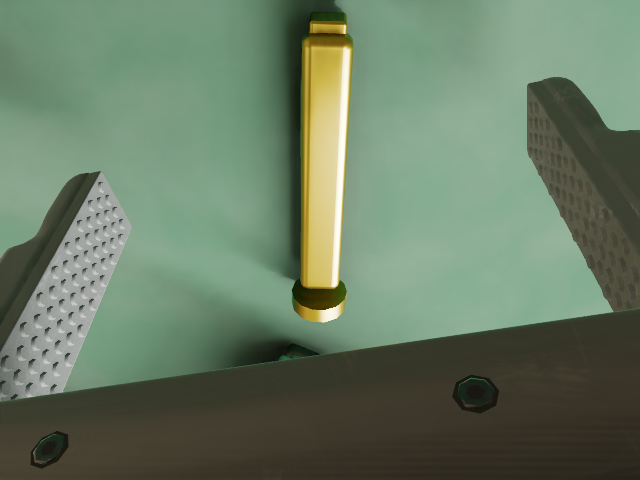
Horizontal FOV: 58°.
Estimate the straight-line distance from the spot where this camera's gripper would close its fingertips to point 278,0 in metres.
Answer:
0.04

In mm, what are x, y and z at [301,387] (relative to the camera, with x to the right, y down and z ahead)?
(-2, 17, 68)

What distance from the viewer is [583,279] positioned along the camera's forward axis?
218 mm

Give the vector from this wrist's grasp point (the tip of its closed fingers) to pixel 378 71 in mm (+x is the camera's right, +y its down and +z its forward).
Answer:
(19, -28, 14)

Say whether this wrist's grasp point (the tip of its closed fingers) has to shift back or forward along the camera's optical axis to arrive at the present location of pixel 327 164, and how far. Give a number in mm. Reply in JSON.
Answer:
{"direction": "forward", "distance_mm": 19}

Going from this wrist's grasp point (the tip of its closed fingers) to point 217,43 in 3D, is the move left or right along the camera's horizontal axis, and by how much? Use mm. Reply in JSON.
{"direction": "left", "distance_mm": 27}

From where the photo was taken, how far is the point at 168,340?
0.24m

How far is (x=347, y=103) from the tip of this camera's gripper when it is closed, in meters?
0.02

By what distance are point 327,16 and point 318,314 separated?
3.91 inches

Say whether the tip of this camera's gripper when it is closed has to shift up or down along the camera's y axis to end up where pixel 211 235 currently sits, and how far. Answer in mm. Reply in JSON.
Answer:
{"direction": "down", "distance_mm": 19}

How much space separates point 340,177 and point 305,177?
0.035 ft

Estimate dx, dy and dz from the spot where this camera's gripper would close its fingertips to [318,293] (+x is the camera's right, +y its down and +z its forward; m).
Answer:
(0.002, 0.040, 0.055)

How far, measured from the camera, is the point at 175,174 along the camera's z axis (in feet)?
0.62

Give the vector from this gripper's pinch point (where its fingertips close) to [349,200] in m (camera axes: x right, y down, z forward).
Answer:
(0.012, 0.008, 0.043)

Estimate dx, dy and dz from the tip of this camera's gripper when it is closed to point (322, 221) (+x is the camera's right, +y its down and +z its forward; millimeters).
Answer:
(3, 15, 32)

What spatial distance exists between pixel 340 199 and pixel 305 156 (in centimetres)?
1.9

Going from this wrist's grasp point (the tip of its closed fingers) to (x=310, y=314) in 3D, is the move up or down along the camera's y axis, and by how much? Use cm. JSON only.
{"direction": "down", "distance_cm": 4.7}

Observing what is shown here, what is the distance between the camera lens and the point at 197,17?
0.16m

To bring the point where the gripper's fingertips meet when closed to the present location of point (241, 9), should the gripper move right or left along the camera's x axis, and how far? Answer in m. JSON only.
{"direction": "left", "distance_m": 0.019}

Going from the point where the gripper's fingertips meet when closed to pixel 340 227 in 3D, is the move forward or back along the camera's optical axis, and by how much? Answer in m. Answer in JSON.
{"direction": "forward", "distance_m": 0.034}
